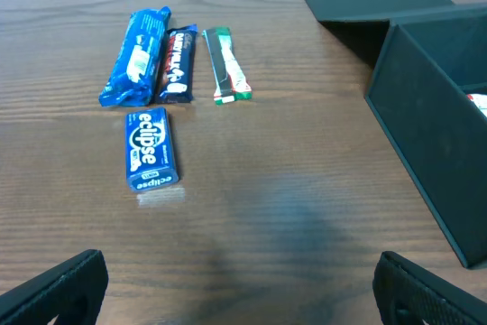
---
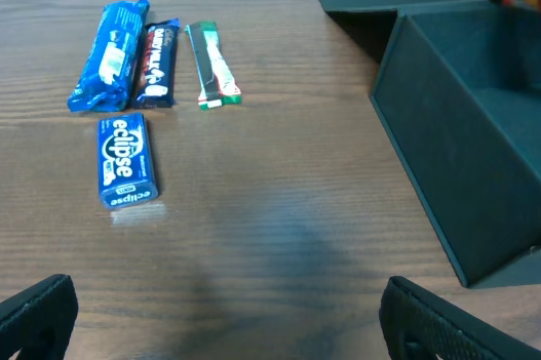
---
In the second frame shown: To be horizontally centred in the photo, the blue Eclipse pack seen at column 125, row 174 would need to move right.
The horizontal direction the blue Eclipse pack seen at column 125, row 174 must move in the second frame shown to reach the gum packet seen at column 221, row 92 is right.
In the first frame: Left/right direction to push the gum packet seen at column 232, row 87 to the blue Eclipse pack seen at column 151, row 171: left.
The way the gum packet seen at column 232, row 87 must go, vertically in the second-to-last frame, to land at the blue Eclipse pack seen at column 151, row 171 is down.
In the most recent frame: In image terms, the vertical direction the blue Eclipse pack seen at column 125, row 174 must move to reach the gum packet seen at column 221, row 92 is up.
